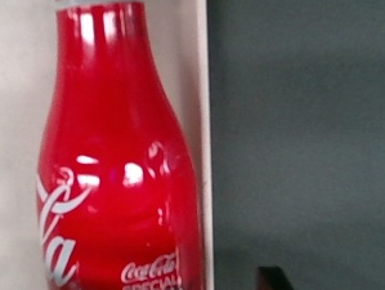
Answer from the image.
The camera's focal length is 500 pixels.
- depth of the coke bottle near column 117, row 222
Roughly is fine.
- ~14 cm.
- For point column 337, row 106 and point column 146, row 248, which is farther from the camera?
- Point column 337, row 106.
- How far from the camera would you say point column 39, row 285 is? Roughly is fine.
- ~20 cm.
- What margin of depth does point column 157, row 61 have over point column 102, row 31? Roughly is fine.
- ~4 cm.
